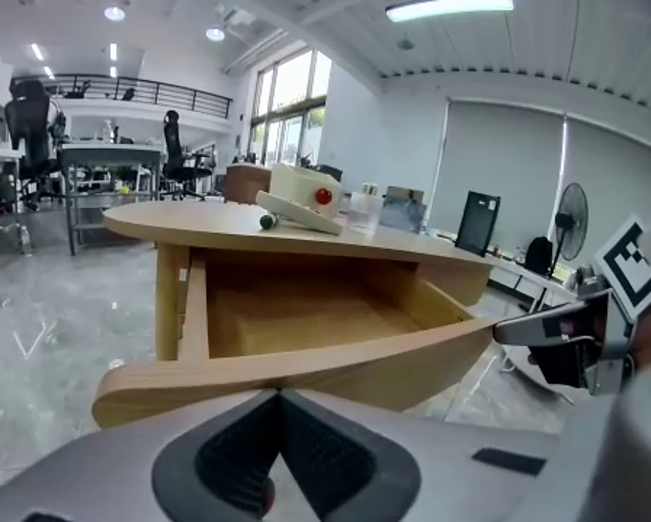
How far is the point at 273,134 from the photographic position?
223.20 inches

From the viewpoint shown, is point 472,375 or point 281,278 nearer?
point 281,278

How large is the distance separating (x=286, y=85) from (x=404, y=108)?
3761mm

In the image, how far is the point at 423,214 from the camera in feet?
10.738

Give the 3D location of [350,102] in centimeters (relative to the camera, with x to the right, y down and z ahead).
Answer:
(59.1, -303.2, 388.8)

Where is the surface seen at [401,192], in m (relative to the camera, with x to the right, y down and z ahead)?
(1.223, -1.082, 3.502)

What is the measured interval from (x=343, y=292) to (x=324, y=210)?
168mm

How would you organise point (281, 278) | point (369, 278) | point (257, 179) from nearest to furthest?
1. point (281, 278)
2. point (369, 278)
3. point (257, 179)

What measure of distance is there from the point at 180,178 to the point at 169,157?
29.0 cm

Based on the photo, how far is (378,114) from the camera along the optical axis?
362.1 cm

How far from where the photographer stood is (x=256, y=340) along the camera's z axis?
21.7cm

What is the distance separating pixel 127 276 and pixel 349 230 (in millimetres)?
1205

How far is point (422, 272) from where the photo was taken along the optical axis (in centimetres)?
39.6

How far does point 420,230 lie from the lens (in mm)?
3419

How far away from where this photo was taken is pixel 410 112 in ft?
10.906

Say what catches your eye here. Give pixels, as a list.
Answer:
- wooden coffee table (292, 233)

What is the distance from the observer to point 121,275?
889 millimetres

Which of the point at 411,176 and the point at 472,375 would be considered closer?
the point at 472,375
